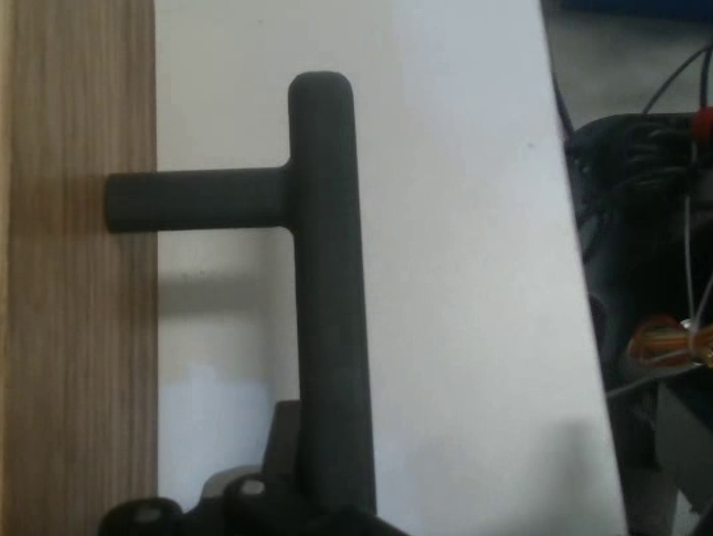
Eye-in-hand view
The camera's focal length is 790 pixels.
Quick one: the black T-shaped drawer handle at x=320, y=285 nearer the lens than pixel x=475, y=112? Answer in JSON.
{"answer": true}
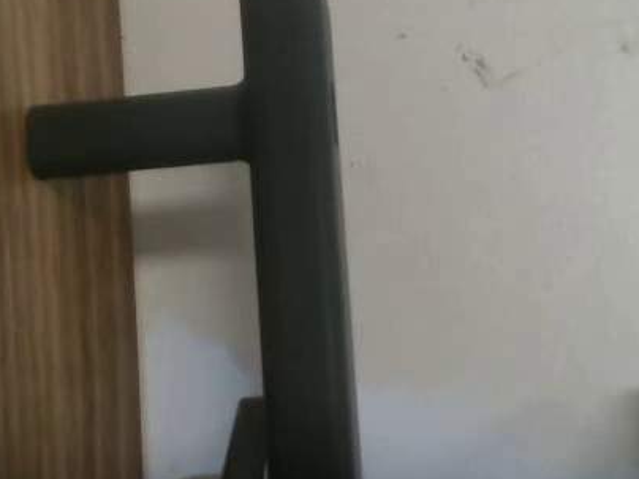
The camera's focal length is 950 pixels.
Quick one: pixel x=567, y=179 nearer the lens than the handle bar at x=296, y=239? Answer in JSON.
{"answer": false}
